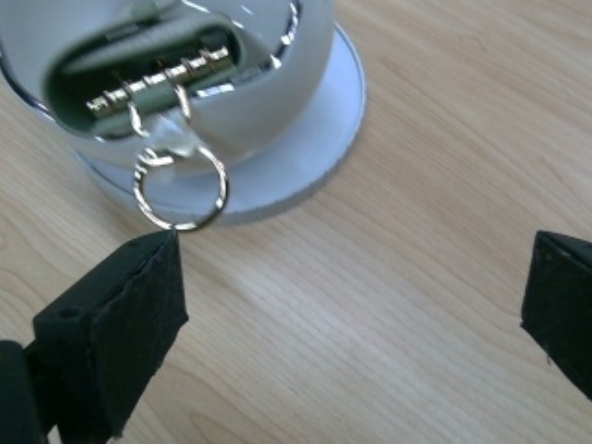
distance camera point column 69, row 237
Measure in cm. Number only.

20.1

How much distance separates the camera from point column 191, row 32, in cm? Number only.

13.0

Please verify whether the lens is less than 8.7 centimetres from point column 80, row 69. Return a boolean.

False

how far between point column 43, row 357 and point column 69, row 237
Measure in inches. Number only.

6.2

